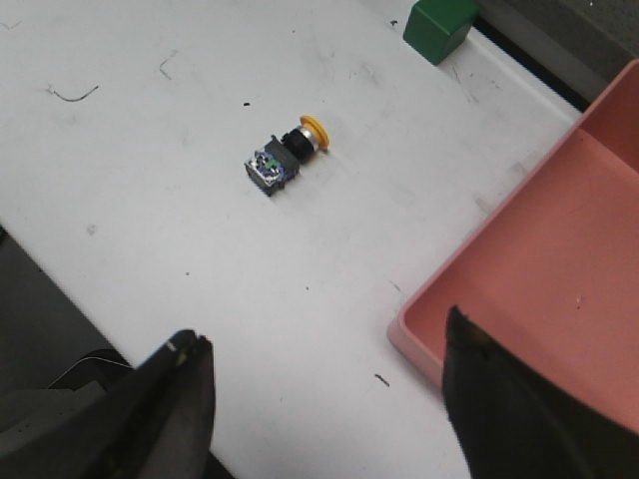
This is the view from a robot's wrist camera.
the green cube at pixel column 437, row 25 target offset from the gripper tips (millimetres) ... 109 to the right, 86 up and 411 forward
the pink bin at pixel column 544, row 276 forward offset from fingertips along the gripper's axis (millimetres) ... 308
the pink bin at pixel column 544, row 276 side-to-side offset from the fingertips (millimetres) ... 201 to the right
